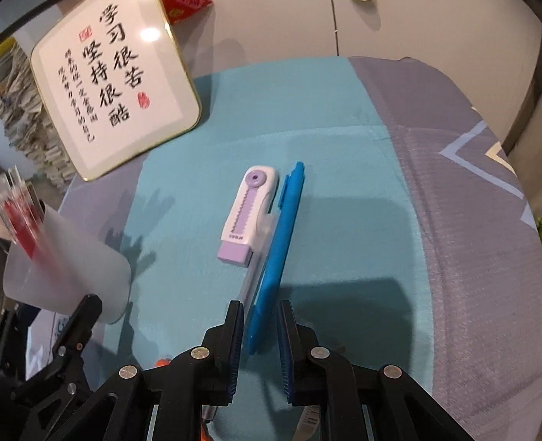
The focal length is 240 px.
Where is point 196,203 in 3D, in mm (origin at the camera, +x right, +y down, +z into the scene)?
(-62, -15, 194)

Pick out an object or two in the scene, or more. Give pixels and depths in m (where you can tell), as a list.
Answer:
- cup (70, 279): 0.114 m
- white-and-purple eraser (250, 214): 0.161 m
- blue pen (277, 260): 0.149 m
- clear pen (259, 252)

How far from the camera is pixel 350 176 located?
17.7 centimetres

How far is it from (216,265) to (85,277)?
99 millimetres

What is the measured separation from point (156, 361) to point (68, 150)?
0.287 metres

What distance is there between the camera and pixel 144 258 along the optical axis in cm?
17.8

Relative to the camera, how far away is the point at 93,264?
0.448 feet

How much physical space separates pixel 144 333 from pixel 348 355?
145 mm

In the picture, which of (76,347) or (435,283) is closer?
(76,347)

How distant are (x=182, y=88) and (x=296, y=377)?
268 millimetres

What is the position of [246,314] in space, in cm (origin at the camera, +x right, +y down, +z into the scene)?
(-1.5, 5.8, 13.8)

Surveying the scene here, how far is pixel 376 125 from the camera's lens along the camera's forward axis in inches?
7.89

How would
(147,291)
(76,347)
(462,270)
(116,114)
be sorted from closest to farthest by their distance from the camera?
(76,347)
(462,270)
(147,291)
(116,114)

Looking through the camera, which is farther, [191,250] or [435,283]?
[191,250]

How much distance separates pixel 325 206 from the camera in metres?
0.169

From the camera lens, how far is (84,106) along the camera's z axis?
0.199 metres

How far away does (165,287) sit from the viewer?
16.2cm

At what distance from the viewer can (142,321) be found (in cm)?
15.1
